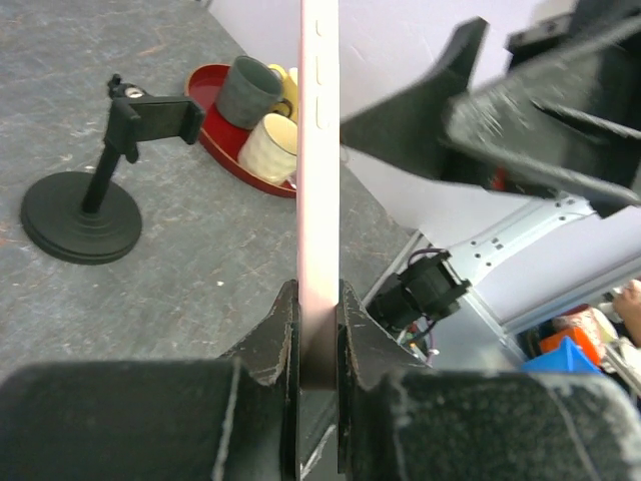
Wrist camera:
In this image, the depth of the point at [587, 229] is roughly 0.730m.
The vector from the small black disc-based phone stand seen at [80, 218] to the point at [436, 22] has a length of 0.673m.
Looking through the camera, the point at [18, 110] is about 0.438m away.
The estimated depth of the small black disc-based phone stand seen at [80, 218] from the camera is 0.395m.
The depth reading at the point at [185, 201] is 0.517m.
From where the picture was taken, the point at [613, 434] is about 0.031m away.
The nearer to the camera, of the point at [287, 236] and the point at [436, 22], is the point at [287, 236].
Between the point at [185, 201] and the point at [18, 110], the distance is 0.204m.
